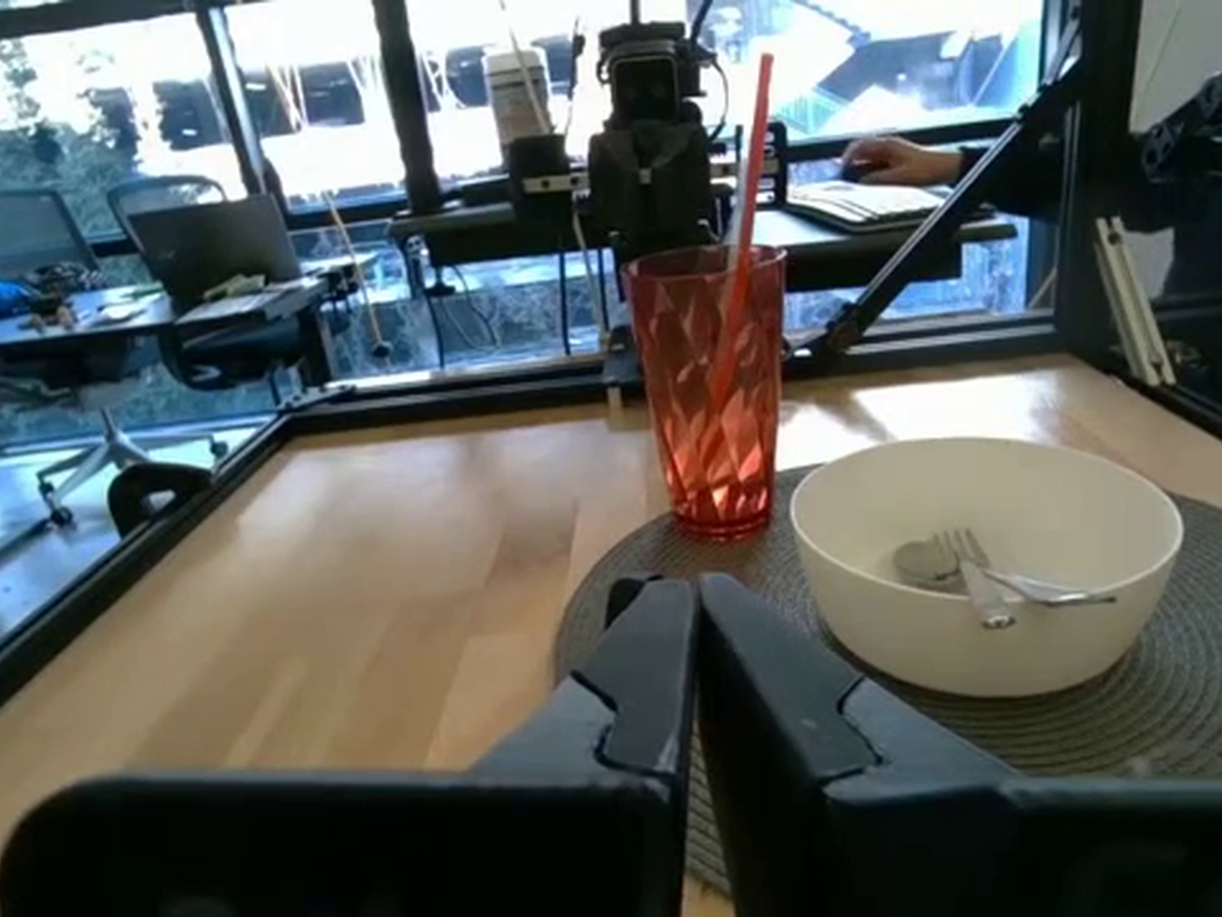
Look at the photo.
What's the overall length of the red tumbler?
0.170 m

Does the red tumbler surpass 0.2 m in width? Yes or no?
no

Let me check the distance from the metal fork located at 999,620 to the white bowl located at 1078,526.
0.128 m

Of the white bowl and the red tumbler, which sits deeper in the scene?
the red tumbler

